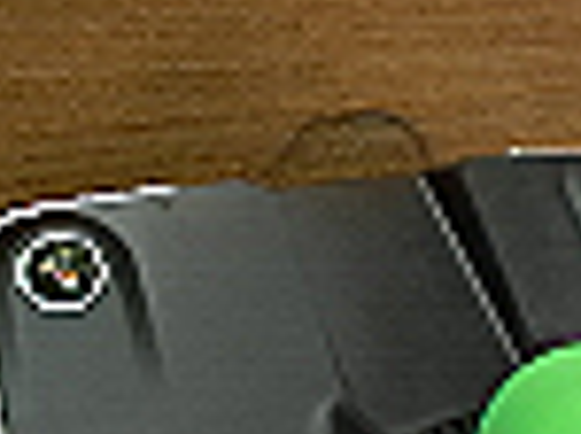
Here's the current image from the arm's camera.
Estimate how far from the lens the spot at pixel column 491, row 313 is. 62.8 cm from the camera.
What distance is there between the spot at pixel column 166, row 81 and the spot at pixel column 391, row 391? Best guess: 47.5 cm.
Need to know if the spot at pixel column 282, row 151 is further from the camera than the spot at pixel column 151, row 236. yes
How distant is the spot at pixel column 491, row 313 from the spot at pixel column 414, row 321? approx 7.9 cm
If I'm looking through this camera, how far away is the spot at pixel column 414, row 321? Estimated at 60.8 cm.
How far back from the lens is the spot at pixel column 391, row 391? I'd estimate 55.9 cm.
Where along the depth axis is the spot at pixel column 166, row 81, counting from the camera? Depth: 85.3 cm.
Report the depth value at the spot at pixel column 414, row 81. 84.2 cm.
